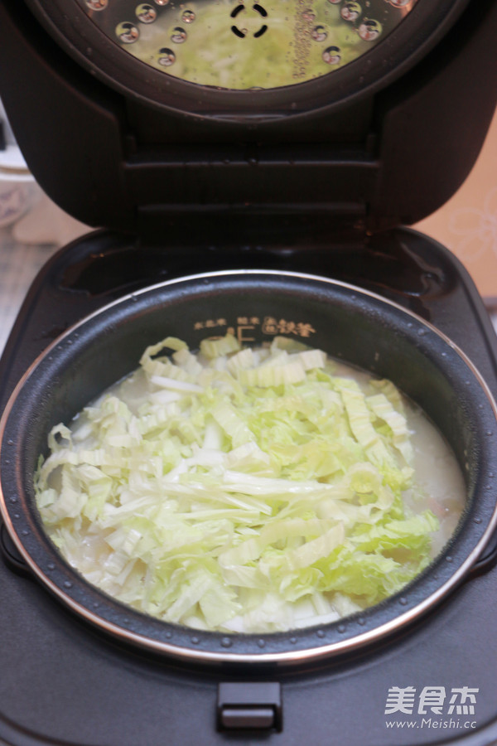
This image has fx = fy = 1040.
What's the camera depth reading for the shredded vegetable (cm)? Answer in JSON.
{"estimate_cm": 51.7}
How wide is the cooker control button where the fingers would close on it (cm)? Answer in JSON.
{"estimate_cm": 2.6}
What's your best estimate of how long the shredded vegetable is (cm)? Answer in JSON.
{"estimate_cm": 20.0}
What depth would a depth sensor at the camera report for the cooker control button (cm)? Answer in JSON.
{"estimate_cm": 41.9}
